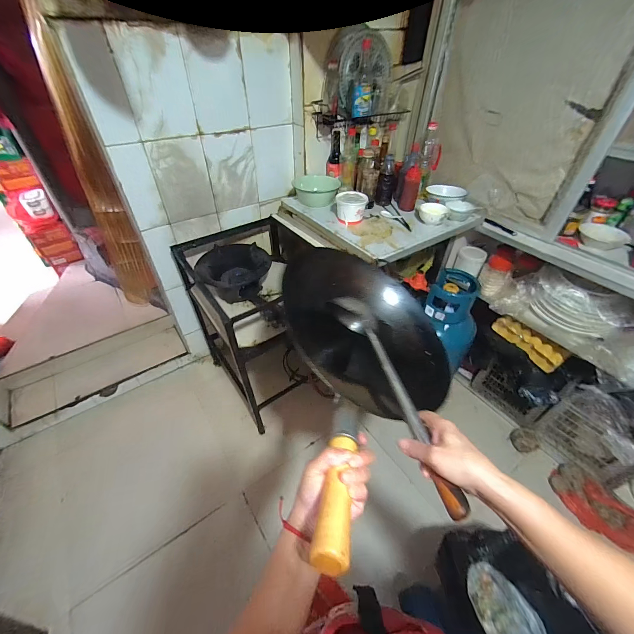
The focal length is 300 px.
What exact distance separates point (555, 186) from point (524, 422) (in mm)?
1061

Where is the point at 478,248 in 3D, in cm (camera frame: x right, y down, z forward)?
(75.6, -32.1, 140.5)

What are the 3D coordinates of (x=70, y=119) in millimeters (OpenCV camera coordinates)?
(-890, -712, 1081)

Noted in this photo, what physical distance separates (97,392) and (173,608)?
1.014m

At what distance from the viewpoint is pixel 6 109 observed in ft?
4.820

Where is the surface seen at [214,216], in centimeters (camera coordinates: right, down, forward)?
(-44.5, -43.7, 130.6)

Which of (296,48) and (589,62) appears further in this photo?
(296,48)

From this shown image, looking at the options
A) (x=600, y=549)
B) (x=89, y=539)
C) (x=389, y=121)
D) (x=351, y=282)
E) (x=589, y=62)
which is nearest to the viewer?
(x=600, y=549)

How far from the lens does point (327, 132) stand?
1.278 metres

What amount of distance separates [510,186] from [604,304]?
558 mm

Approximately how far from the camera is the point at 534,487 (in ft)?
4.197

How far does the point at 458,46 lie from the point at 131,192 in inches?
52.66

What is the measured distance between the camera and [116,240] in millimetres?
1404

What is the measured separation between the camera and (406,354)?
70.3 centimetres

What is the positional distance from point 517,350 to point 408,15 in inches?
56.94

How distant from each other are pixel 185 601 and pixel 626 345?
1742 mm

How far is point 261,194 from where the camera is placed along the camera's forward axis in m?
1.375

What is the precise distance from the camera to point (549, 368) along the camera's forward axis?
1283 mm

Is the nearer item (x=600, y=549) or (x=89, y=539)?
(x=600, y=549)

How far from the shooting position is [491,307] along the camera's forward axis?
1.228m

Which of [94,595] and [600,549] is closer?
[600,549]

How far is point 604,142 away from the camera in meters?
0.927

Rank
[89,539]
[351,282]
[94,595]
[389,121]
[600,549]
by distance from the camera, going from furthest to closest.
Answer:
[389,121] > [89,539] > [94,595] > [351,282] > [600,549]
